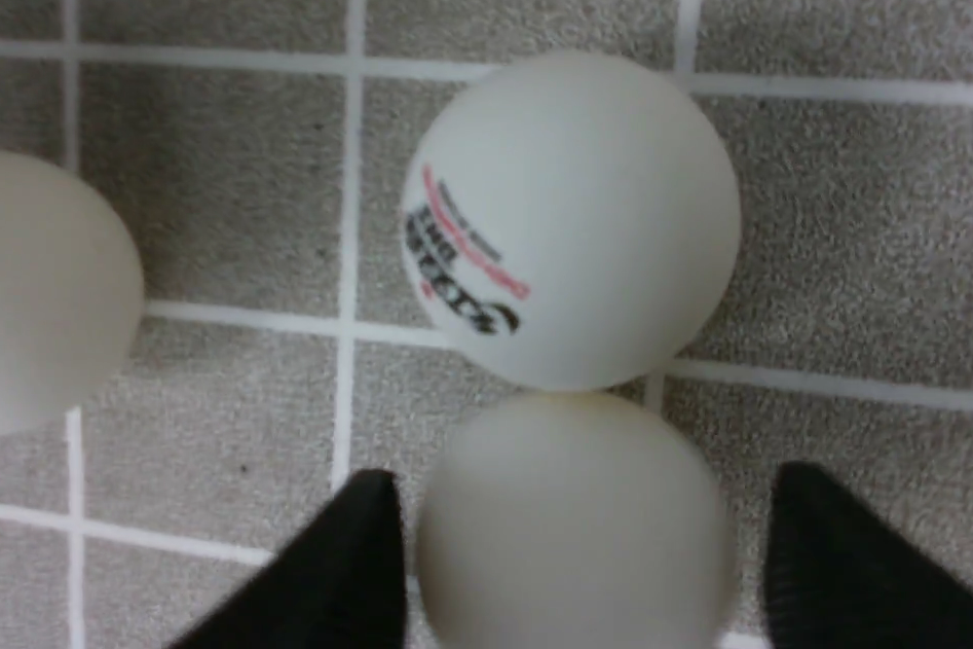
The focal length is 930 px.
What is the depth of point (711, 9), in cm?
12.7
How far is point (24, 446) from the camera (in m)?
0.162
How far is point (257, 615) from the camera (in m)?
0.083
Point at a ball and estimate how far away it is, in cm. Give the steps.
Pixel: (574, 200)
Endpoints: (422, 303), (719, 141)
Size in pixels = √((719 − 422)² + (303 − 141)²) = 338 px
Real size ≈ 3.8 cm
Depth = focal length × real size ÷ size in pixels = 930 × 3.8 ÷ 338 = 10.5 cm
